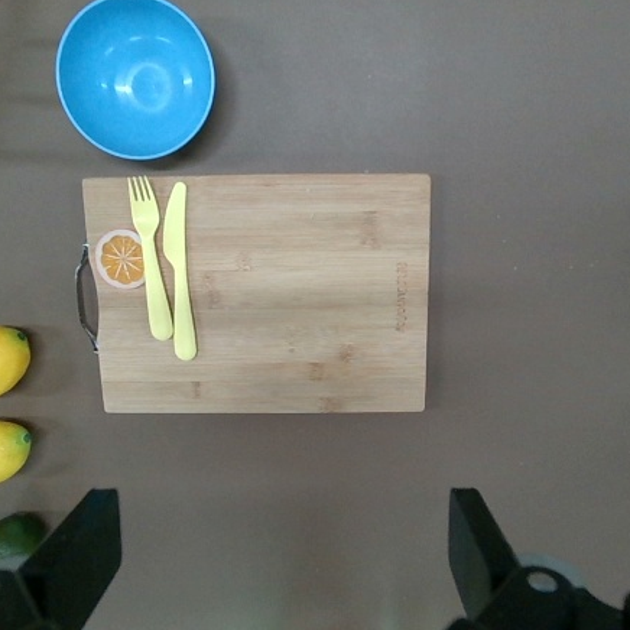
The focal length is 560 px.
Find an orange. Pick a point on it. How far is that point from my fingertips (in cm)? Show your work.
Where the fingertips would meet: at (285, 501), depth ≈ 16.4 cm
Orange: at (119, 250), depth ≈ 53.3 cm
Forward = object depth - fingertip depth = 53.3 - 16.4 = 36.9 cm
Right of the fingertips ≈ -18.2 cm
Down from the fingertips ≈ -9.9 cm
Distance = sqrt(forward^2 + right^2 + down^2) = sqrt(36.9^2 + (-18.2)^2 + (-9.9)^2) = 42.3 cm
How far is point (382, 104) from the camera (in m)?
0.52
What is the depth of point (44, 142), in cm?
53.0
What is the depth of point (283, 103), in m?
0.52
